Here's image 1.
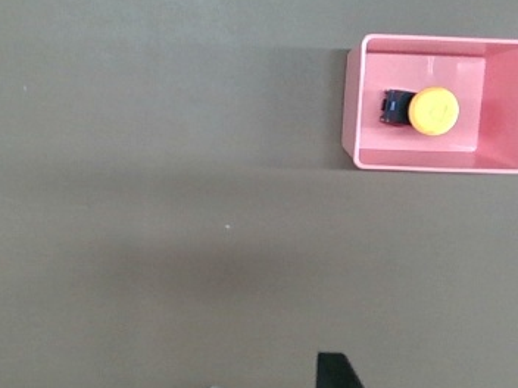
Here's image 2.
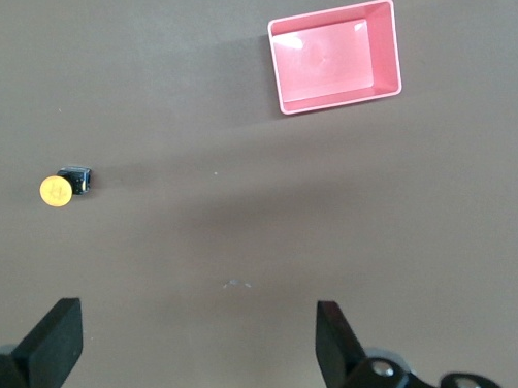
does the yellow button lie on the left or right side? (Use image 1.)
right
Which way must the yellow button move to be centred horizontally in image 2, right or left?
right
